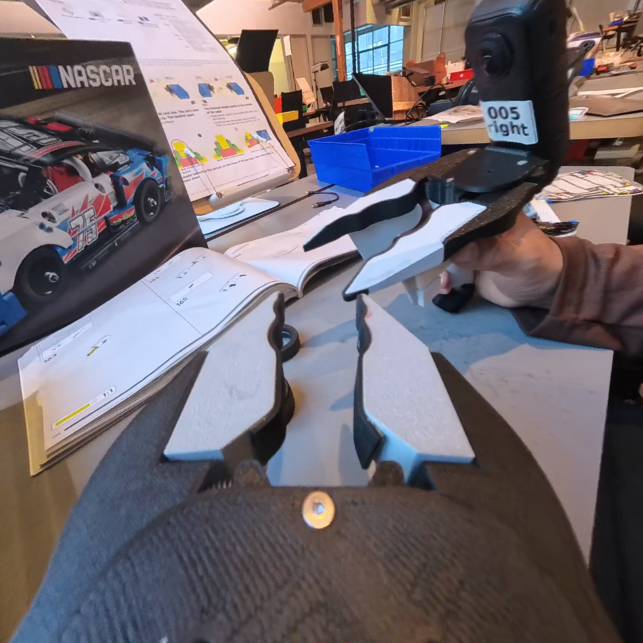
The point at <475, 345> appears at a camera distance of 234 millimeters.
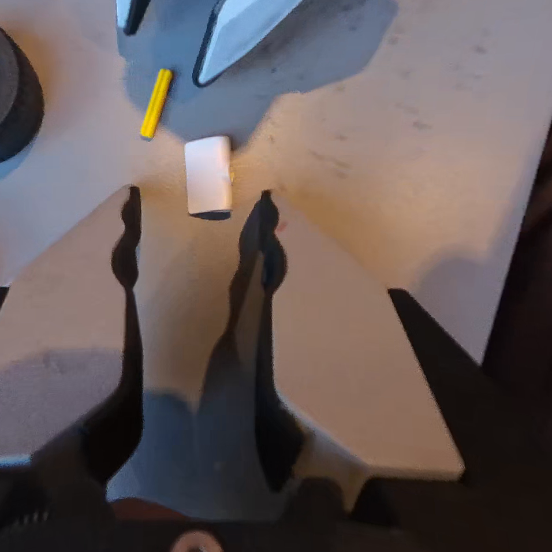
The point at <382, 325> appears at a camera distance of 90 millimeters.
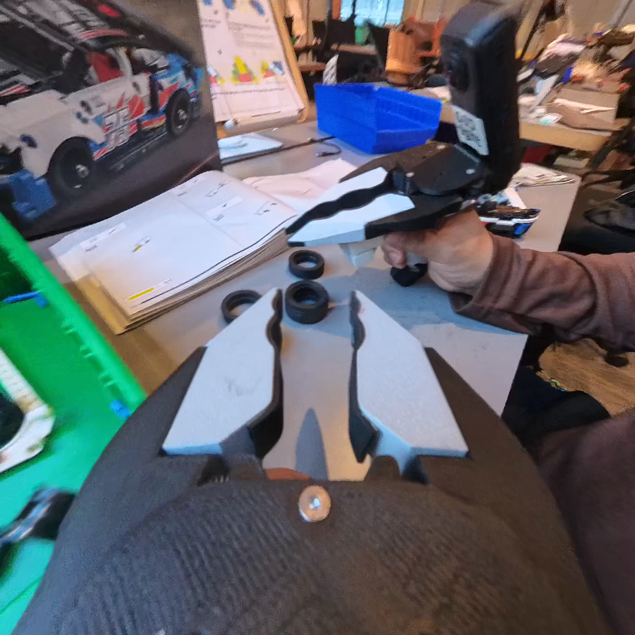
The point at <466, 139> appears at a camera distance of 209 millimeters.
